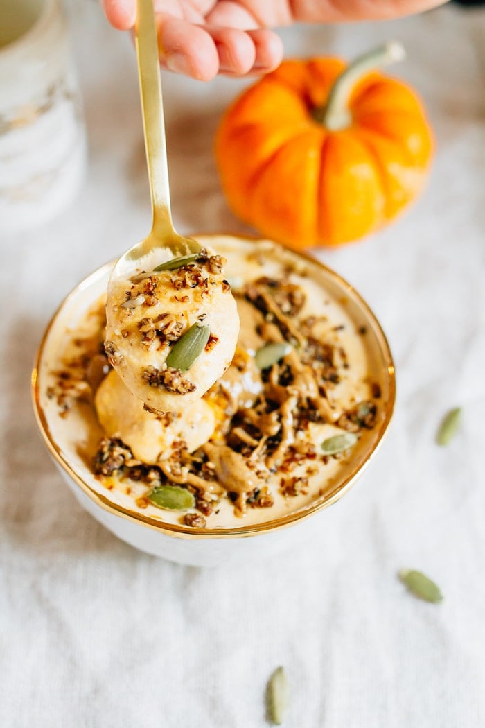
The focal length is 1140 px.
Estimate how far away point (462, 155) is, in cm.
49.2
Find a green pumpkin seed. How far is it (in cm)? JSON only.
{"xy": [172, 498], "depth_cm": 33.8}
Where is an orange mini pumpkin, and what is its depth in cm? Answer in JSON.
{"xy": [324, 149], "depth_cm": 43.9}
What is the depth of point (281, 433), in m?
0.352
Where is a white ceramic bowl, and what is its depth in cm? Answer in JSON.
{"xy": [177, 533], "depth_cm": 32.7}
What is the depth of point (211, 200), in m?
0.474
